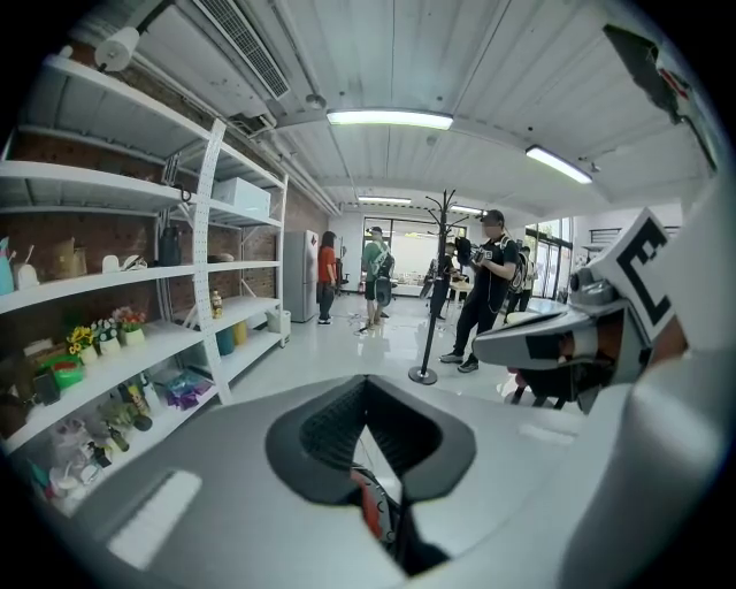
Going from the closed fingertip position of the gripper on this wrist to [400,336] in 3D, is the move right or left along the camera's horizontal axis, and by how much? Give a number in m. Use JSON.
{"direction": "right", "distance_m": 0.482}

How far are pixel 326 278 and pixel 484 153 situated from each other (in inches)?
117.63

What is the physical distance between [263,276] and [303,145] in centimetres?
207.6

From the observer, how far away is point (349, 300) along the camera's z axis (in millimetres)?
4401

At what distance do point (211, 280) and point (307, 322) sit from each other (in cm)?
155.0

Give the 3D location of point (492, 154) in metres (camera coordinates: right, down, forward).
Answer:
(1.796, -2.012, 1.739)

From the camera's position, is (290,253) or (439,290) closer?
(439,290)

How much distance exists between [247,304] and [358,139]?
99.59 inches

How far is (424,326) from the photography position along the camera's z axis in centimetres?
289.2

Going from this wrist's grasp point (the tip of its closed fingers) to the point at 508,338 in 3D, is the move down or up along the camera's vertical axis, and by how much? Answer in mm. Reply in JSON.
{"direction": "up", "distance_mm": 21}

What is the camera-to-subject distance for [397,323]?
2.947 metres

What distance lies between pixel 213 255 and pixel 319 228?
12.179ft

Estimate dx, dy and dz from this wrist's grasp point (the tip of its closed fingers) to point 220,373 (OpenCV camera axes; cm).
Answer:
(-100.3, 47.5, 81.1)

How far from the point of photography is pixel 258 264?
1327mm

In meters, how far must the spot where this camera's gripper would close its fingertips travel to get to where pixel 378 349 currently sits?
2.001

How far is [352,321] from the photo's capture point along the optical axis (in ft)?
9.532

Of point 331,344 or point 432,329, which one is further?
point 331,344

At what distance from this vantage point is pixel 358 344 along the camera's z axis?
6.919 ft

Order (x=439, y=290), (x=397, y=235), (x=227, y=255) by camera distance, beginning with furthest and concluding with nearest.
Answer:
1. (x=397, y=235)
2. (x=439, y=290)
3. (x=227, y=255)

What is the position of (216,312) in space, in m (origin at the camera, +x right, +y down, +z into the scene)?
(-1.056, 0.116, 1.004)

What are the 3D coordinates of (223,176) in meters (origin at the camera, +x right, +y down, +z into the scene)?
(-1.264, -1.059, 1.099)

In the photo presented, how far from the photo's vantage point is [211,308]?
999 millimetres

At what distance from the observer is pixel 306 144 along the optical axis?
2.030 meters

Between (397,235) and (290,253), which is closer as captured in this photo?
(290,253)

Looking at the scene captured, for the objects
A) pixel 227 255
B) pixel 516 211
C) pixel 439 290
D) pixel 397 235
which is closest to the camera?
pixel 227 255

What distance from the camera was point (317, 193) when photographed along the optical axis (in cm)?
319.9

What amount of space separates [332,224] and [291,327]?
362.5cm
